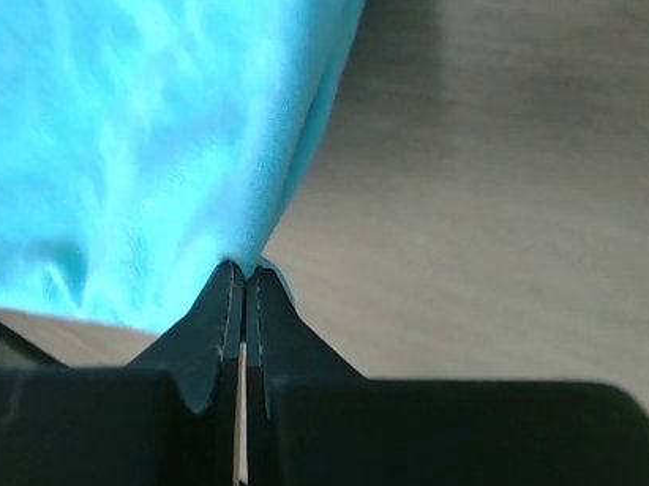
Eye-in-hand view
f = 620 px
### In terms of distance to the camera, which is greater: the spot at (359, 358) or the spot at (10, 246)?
The spot at (359, 358).

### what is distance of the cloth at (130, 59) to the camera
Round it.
~0.22 m.

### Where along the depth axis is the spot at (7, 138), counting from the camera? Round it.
~0.23 m.

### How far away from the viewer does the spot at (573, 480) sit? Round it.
~0.03 m.

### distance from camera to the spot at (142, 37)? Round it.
~0.21 m.

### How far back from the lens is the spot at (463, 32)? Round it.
~0.18 m.

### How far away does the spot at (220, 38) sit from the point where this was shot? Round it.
~0.19 m.

